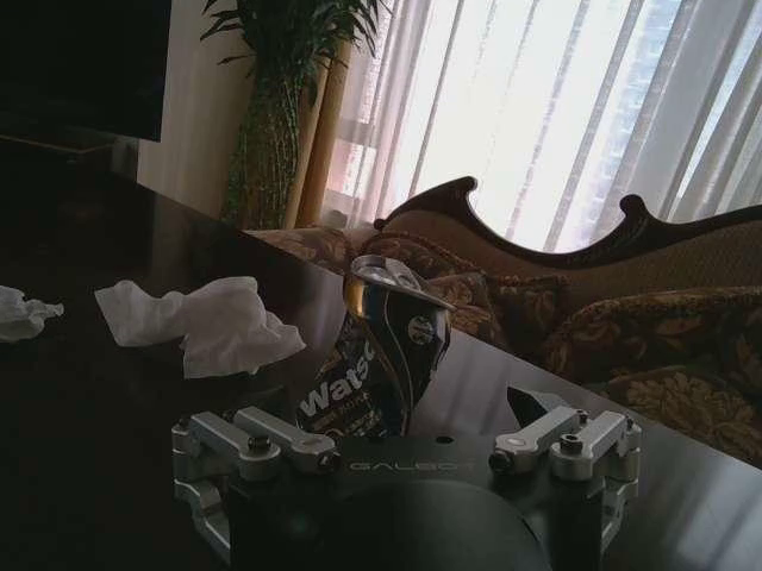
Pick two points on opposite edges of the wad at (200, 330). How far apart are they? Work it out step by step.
Physical size ≈ 5.3 cm
Edges: (199, 288), (202, 378)
Size in pixels = sqrt((202 - 199)^2 + (378 - 288)^2) = 90 px
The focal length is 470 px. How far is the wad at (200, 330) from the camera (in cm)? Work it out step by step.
Depth = focal length * physical size / size in pixels = 470 * 5.3 / 90 = 27.7 cm
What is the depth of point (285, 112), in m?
2.015
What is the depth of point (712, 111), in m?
1.690
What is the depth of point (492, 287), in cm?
141.2
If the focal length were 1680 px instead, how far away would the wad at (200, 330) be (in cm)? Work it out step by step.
Depth = focal length * physical size / size in pixels = 1680 * 5.3 / 90 = 98.9 cm
